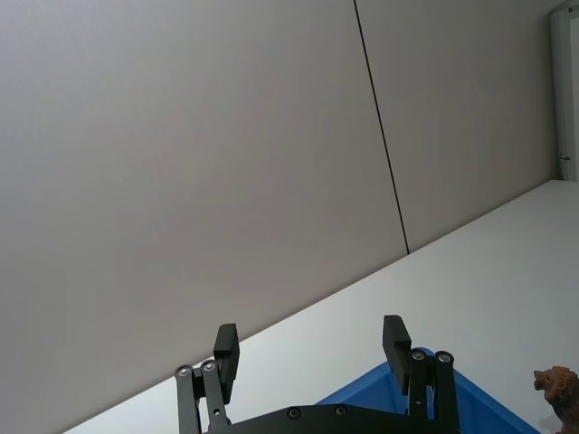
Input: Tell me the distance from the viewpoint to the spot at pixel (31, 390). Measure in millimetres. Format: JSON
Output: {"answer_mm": 464}
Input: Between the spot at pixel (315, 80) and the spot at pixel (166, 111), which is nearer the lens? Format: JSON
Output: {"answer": "spot at pixel (166, 111)"}
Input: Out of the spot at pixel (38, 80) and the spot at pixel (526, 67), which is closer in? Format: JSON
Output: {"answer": "spot at pixel (38, 80)"}
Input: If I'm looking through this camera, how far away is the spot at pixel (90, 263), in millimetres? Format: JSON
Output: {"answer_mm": 467}
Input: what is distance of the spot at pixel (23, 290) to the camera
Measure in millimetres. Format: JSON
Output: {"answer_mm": 442}
